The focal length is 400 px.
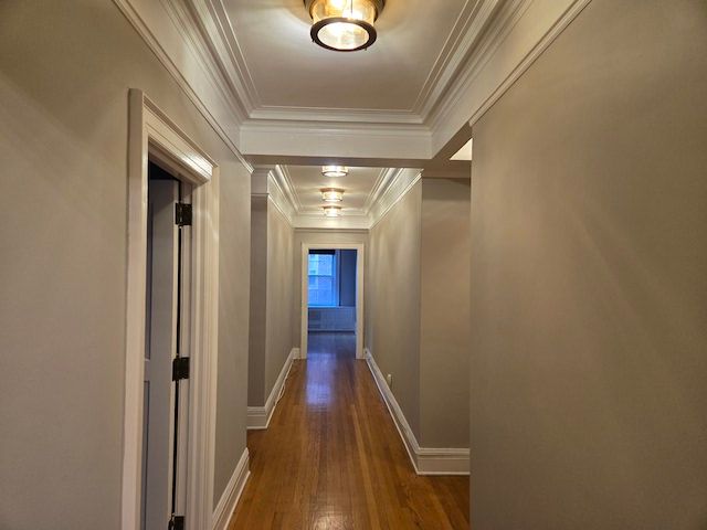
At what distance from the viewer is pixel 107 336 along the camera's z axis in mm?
1016

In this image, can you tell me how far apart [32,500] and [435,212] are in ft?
8.95

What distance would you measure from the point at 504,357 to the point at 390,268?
3.09 metres

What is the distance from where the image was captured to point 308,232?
6.83 metres

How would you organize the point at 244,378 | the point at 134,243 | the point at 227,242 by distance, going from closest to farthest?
the point at 134,243
the point at 227,242
the point at 244,378

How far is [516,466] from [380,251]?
163 inches

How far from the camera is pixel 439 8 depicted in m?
1.47

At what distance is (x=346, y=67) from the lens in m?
1.91

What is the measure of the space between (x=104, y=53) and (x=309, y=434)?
342 cm

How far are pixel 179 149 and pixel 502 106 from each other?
123 cm

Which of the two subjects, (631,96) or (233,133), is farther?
(233,133)

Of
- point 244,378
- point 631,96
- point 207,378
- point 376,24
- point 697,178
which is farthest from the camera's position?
point 244,378

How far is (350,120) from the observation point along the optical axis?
248 cm

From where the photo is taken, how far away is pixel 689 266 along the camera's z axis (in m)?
0.70

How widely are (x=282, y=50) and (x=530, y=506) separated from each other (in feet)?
6.60

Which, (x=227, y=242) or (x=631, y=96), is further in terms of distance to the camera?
(x=227, y=242)

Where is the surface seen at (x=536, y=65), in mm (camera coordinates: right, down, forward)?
(578, -630, 1256)

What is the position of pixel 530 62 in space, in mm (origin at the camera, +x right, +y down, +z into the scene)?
(574, -656, 1285)

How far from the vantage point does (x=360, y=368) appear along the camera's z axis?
20.5ft

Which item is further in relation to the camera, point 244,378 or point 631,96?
point 244,378

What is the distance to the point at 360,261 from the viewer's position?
6977mm

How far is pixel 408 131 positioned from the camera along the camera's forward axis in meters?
2.58

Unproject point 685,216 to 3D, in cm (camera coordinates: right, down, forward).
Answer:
(60, -9, 71)
